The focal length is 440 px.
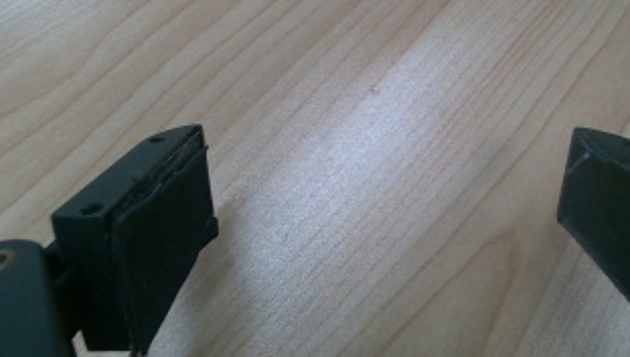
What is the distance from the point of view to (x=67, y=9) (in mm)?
144

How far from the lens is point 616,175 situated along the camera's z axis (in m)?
0.074

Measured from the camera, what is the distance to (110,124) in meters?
0.126

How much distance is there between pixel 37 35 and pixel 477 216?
5.50 inches

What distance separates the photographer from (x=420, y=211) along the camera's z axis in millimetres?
113

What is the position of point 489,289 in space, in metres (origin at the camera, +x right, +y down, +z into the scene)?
(0.042, 0.027, 0.104)

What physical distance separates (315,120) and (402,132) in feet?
0.082

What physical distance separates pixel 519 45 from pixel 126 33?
124 mm

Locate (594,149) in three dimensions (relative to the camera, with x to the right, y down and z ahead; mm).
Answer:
(54, -6, 80)

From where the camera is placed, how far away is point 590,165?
0.266 ft

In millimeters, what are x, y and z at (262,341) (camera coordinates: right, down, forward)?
(-11, 36, 102)

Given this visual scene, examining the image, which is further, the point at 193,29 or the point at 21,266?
the point at 193,29

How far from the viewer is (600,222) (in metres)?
0.080

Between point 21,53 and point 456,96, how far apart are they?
0.426ft

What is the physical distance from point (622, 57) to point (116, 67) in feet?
0.518

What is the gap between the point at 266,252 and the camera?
4.33 inches

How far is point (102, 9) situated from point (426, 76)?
0.104m

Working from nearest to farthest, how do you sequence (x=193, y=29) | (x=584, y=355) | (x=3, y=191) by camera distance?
(x=584, y=355), (x=3, y=191), (x=193, y=29)

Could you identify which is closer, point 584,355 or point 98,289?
point 98,289

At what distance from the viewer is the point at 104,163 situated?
0.121 meters

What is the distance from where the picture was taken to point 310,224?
11.3 cm

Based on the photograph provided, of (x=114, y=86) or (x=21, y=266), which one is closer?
(x=21, y=266)

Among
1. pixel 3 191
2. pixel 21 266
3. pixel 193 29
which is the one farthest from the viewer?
pixel 193 29
